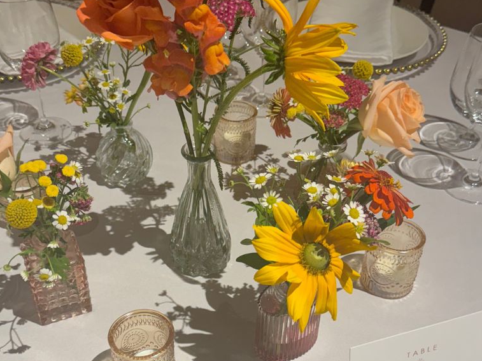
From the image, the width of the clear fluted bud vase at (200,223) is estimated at 6 cm.
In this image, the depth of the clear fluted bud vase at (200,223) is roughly 103 cm.
